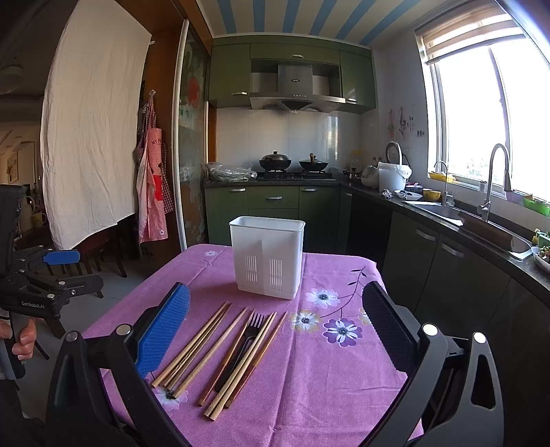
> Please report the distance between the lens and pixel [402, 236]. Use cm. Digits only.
97.2
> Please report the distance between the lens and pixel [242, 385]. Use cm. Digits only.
23.1
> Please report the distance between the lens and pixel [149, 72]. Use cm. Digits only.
105.1
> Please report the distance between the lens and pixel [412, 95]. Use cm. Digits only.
128.5
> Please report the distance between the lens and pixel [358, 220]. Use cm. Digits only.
154.4
